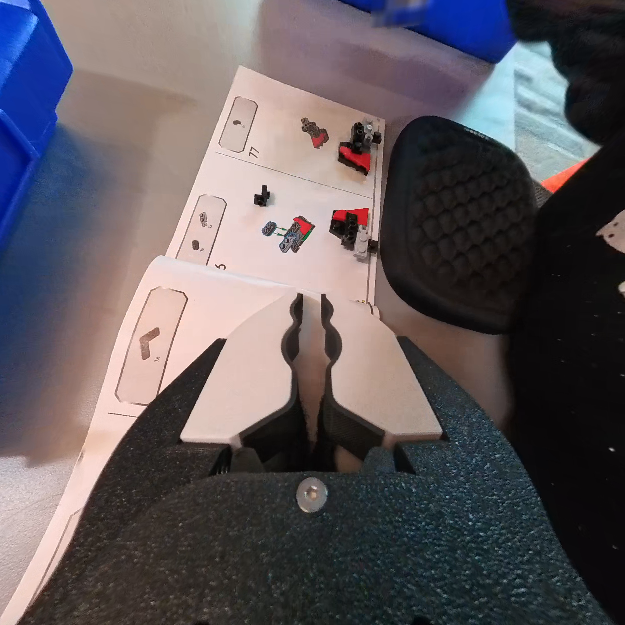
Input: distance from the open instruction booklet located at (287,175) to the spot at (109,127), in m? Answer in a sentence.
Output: The actual distance between the open instruction booklet located at (287,175) and the spot at (109,127) is close to 0.115 metres.
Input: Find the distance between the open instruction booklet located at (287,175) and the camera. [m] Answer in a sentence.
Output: The camera is separated from the open instruction booklet located at (287,175) by 0.185 metres.
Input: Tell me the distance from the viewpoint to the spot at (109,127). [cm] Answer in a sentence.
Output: The z-distance from the camera to the spot at (109,127) is 16.6 centimetres.
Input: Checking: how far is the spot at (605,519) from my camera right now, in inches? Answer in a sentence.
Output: The spot at (605,519) lies at roughly 4.8 inches from the camera.
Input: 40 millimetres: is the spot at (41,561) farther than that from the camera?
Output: Yes.
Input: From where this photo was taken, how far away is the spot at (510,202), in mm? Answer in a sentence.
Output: The camera sees the spot at (510,202) at a depth of 205 millimetres.
